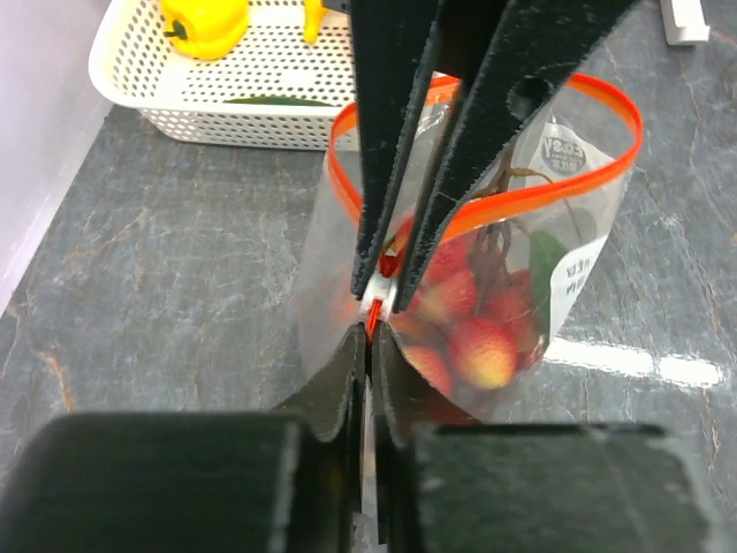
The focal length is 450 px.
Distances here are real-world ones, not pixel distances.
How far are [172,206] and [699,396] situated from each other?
50.9 cm

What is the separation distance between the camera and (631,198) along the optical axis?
42.4cm

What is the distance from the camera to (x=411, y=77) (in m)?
0.096

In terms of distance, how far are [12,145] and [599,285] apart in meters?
0.571

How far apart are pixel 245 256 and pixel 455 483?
0.427 meters

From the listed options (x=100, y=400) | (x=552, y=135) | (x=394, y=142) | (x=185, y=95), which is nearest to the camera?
(x=394, y=142)

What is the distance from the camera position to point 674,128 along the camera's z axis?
1.471ft

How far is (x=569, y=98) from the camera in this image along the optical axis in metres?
0.247

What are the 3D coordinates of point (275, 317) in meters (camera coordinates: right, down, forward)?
(-0.090, 0.035, 0.410)

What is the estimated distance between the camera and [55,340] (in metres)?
0.420

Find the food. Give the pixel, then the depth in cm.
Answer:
(468, 335), 22.2 cm

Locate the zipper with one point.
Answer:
(553, 190)

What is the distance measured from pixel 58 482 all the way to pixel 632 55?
60.4cm

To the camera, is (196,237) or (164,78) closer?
(196,237)

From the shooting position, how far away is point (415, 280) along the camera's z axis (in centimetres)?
13.7

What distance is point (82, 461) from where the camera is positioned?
3.2 centimetres

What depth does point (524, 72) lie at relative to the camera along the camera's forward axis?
3.47 inches

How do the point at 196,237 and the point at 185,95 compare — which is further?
the point at 185,95

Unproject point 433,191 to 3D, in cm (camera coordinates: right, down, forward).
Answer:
(1.5, -2.2, 11.4)
